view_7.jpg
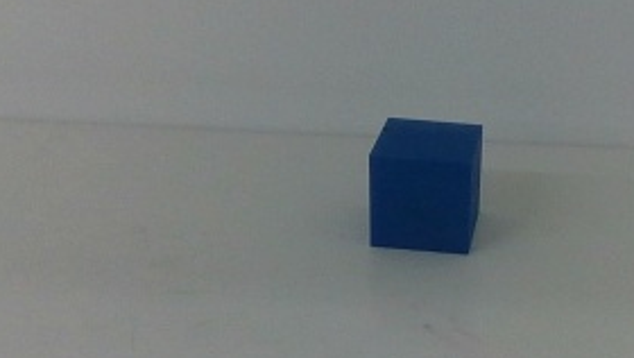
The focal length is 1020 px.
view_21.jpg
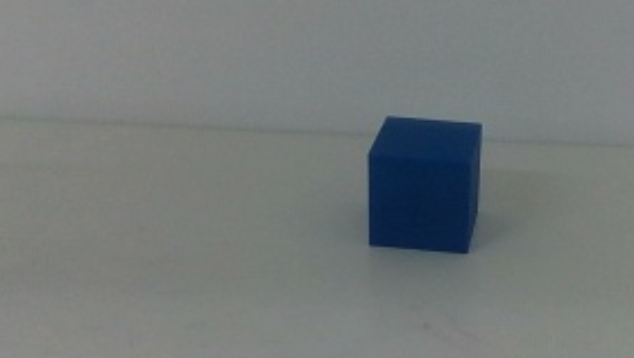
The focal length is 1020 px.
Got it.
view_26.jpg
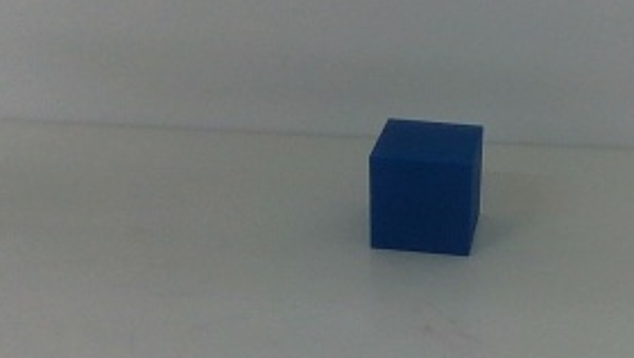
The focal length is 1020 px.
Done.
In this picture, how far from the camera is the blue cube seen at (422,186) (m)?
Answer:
0.487m
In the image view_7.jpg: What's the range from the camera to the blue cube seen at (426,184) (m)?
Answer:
0.488m
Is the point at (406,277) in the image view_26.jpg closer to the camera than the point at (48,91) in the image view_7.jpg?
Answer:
yes
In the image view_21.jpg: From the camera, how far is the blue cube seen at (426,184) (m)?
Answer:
0.488m
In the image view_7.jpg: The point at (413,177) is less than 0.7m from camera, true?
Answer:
yes
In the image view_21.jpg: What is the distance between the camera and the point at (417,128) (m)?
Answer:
0.521m
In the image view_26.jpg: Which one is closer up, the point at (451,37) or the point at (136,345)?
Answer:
the point at (136,345)
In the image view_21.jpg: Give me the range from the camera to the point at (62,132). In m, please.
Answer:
0.642m
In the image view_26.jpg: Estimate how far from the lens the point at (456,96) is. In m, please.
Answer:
0.630m
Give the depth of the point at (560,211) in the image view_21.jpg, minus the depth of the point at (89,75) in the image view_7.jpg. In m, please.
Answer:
-0.118m
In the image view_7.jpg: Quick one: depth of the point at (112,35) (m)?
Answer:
0.649m
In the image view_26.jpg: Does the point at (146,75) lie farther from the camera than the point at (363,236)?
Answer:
yes
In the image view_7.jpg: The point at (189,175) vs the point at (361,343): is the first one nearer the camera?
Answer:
no
